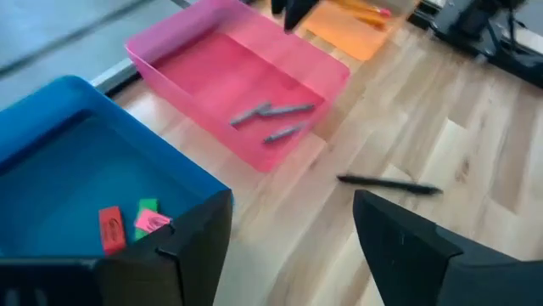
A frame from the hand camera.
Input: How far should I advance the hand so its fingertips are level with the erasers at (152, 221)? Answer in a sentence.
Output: The forward distance from the fingertips along the gripper's axis to the erasers at (152, 221) is 156 mm.
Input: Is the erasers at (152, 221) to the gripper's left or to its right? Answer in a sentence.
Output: Compared with the jaws, the erasers at (152, 221) is off to the left.
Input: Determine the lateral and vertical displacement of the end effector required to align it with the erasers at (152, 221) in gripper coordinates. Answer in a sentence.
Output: Aligning the claw with the erasers at (152, 221) in the end effector's frame takes 141 mm left and 112 mm down.
